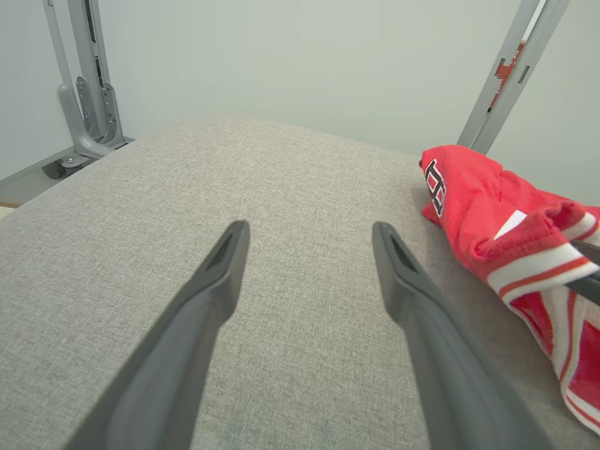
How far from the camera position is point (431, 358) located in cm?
6.5

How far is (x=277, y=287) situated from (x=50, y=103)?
0.869m

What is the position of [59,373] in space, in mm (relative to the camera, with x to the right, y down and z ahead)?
(-135, 84, 169)

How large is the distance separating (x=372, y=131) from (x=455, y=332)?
2.452 ft

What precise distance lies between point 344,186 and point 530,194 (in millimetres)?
179

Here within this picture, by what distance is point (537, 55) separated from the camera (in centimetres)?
58.2

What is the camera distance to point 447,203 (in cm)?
25.8

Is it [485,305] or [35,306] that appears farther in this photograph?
[485,305]

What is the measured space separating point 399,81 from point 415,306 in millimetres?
719

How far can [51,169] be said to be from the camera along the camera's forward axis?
0.799 metres

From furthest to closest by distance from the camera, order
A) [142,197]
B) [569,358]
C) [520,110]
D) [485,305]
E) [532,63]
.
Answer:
[520,110] → [532,63] → [142,197] → [485,305] → [569,358]

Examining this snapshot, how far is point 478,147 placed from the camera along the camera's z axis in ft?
2.329

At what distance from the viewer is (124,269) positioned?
0.220 metres

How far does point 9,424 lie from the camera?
0.497ft

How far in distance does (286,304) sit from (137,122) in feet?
3.018

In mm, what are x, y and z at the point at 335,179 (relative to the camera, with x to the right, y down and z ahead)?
(41, -52, 345)

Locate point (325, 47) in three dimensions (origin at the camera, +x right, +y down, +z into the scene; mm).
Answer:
(59, -402, 670)

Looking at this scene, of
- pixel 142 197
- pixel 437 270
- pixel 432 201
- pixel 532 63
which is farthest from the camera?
pixel 532 63

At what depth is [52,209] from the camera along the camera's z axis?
26.4 centimetres

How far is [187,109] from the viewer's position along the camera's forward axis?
0.839 m

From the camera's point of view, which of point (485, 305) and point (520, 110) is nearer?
point (485, 305)

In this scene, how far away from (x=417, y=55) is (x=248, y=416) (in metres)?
0.719

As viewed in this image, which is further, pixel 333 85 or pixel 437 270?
pixel 333 85
